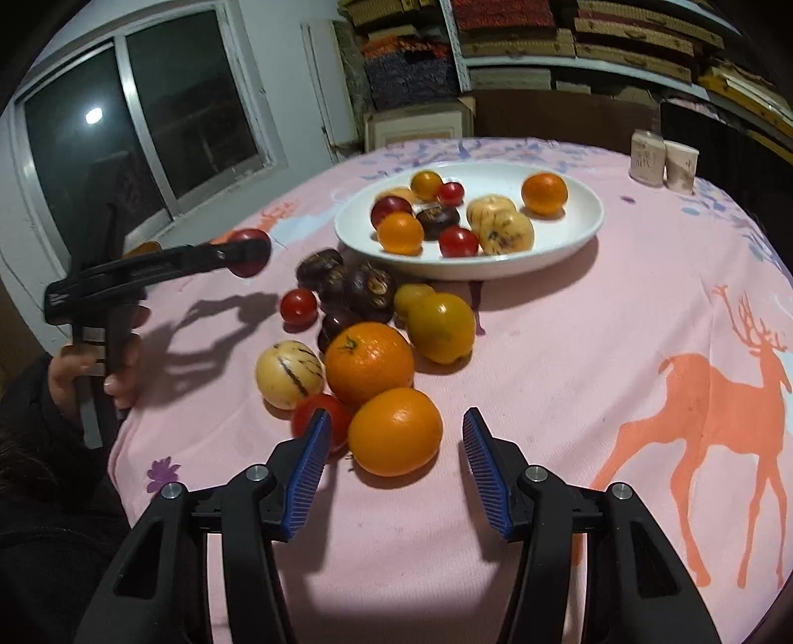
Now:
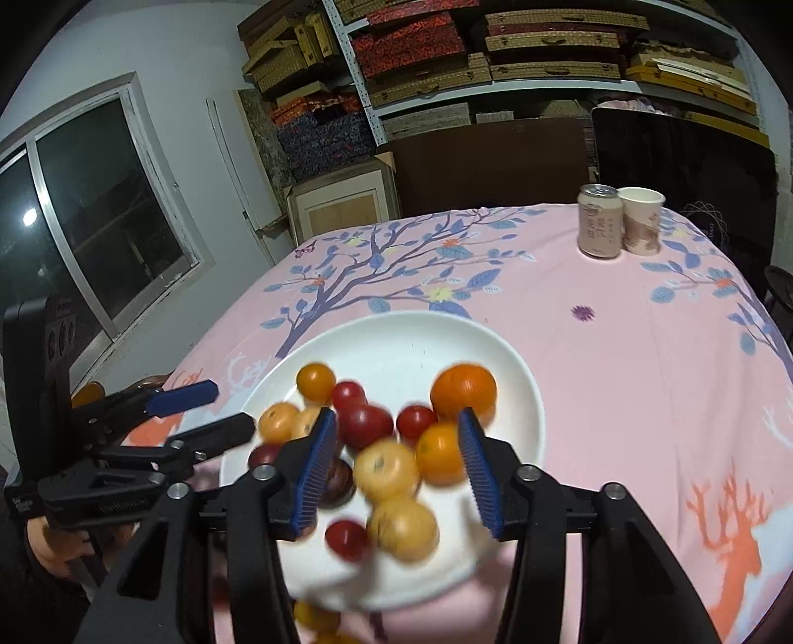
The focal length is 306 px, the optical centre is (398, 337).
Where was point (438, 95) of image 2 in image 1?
[525, 58]
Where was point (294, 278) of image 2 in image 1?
[388, 159]
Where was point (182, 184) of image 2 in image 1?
[269, 91]
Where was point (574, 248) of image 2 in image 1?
[626, 174]
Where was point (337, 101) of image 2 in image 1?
[426, 48]
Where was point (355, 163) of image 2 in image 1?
[437, 102]
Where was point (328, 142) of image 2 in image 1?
[414, 80]
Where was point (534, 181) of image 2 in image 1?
hidden
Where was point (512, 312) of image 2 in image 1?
hidden
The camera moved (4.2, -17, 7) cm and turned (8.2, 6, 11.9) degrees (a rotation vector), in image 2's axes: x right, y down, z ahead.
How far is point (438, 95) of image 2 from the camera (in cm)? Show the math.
Same point in image 1: (525, 58)
Lens distortion: too large to triangulate
Estimated depth ≈ 95.5 cm
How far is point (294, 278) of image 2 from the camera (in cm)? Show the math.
Same point in image 1: (388, 159)
Lens distortion: too large to triangulate
Estimated depth ≈ 55.3 cm
